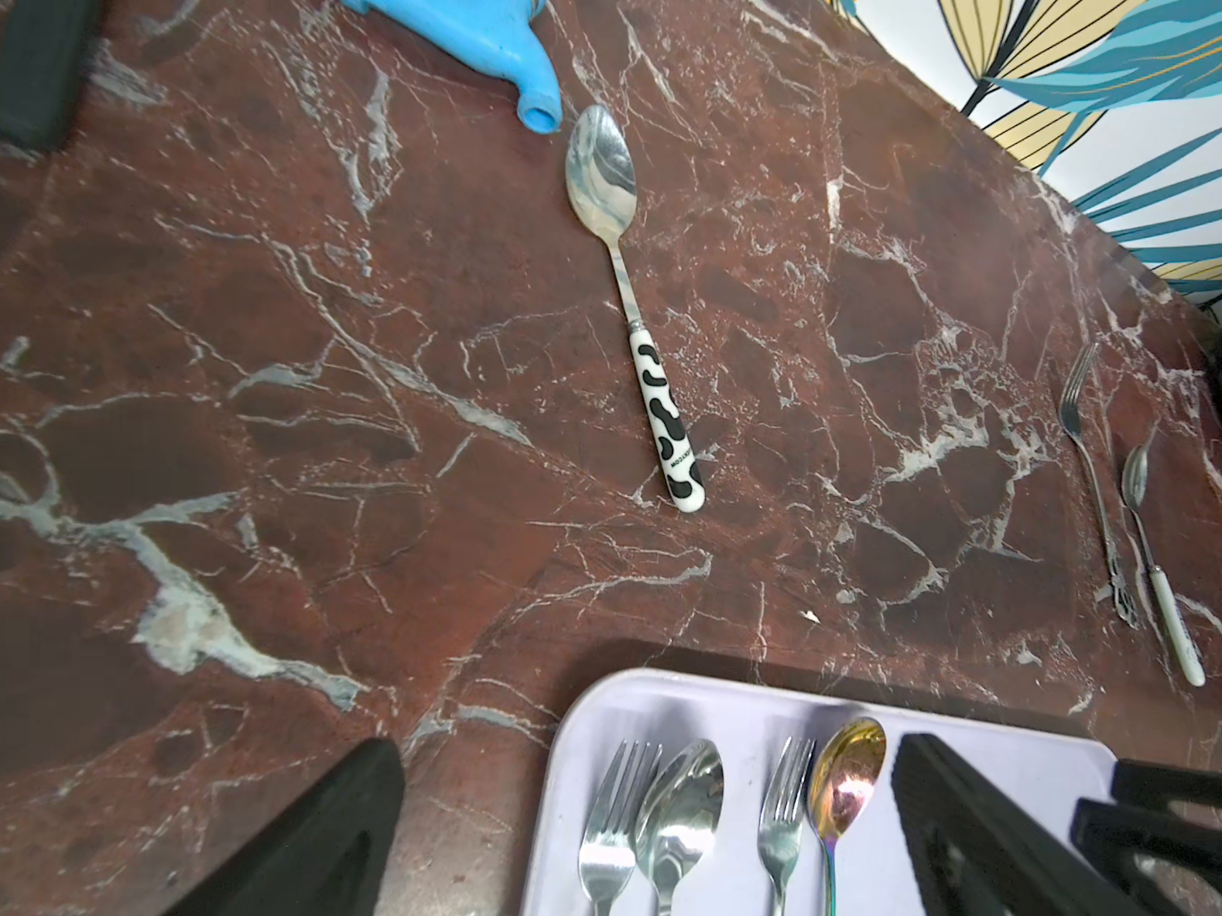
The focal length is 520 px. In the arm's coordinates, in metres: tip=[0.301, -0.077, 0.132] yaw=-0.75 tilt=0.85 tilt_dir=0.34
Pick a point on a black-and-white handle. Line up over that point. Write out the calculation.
Black-and-white handle: pixel (672, 436)
Spot straight below the gripper: (500, 680)
Error right in the image ~ 0.066 m
Error up in the image ~ 0.094 m
Image right, in the arm's axes = (cos(yaw), sin(yaw)) = (cos(-0.75), sin(-0.75)) = (0.732, -0.682)
Image up, in the arm's axes = (-sin(yaw), cos(yaw)) = (0.682, 0.732)
Move = error right * image right + error up * image up = 0.066 * (0.732, -0.682) + 0.094 * (0.682, 0.732) = (0.112, 0.024) m
New position = tip + move = (0.301, -0.077) + (0.112, 0.024) = (0.413, -0.053) m
Distance to move = sqrt(0.112**2 + 0.024**2) = 0.115 m
Lined up already (within 0.02 m)? 0.115 >= 0.02, so no
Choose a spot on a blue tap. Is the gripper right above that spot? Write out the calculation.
Blue tap: pixel (480, 30)
Spot straight below the gripper: (500, 680)
Error right in the image ~ -0.031 m
Error up in the image ~ 0.249 m
Image right, in the arm's axes = (cos(yaw), sin(yaw)) = (cos(-0.75), sin(-0.75)) = (0.732, -0.682)
Image up, in the arm's axes = (-sin(yaw), cos(yaw)) = (0.682, 0.732)
Move = error right * image right + error up * image up = -0.031 * (0.732, -0.682) + 0.249 * (0.682, 0.732) = (0.147, 0.203) m
New position = tip + move = (0.301, -0.077) + (0.147, 0.203) = (0.448, 0.126) m
Distance to move = sqrt(0.147**2 + 0.203**2) = 0.251 m
Lined up (within 0.02 m)? 0.251 >= 0.02, so no
